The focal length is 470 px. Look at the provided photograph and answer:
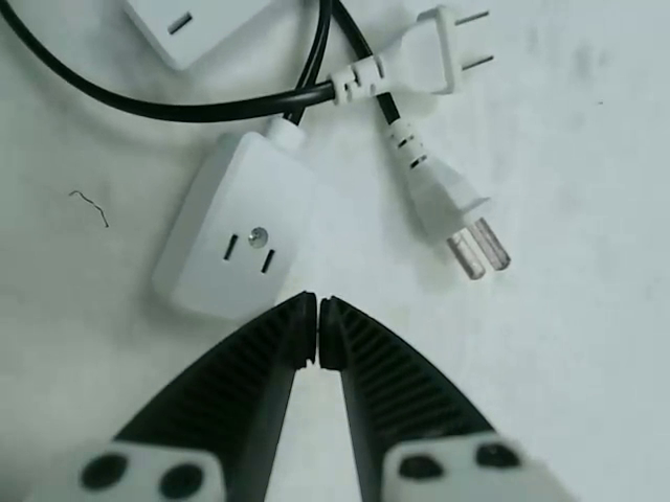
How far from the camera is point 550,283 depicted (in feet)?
0.51

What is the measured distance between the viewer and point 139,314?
0.14m

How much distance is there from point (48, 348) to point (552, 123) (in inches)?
6.63

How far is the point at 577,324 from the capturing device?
0.16 m

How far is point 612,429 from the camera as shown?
0.16m

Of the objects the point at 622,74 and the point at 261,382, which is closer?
the point at 261,382

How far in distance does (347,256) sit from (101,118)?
0.08 metres

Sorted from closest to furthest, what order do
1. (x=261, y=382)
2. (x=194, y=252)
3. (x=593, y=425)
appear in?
(x=261, y=382) → (x=194, y=252) → (x=593, y=425)

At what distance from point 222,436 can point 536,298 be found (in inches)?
4.43

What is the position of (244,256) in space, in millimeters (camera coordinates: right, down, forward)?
(-26, 1, 120)

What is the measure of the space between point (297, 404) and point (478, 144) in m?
0.10

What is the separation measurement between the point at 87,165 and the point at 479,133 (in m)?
0.12

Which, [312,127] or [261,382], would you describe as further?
[312,127]

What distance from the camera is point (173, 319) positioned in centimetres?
14.2

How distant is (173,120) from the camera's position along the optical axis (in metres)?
0.13

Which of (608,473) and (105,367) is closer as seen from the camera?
(105,367)

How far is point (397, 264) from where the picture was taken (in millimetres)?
149

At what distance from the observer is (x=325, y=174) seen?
0.14 meters

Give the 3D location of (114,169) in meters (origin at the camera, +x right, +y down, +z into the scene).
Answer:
(-0.067, -0.024, 0.137)

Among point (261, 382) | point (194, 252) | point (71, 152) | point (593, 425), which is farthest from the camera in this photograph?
point (593, 425)

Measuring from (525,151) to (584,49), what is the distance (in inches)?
1.47

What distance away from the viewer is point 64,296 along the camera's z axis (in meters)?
0.14

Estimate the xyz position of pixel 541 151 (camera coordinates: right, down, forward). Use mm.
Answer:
(62, -32, 151)
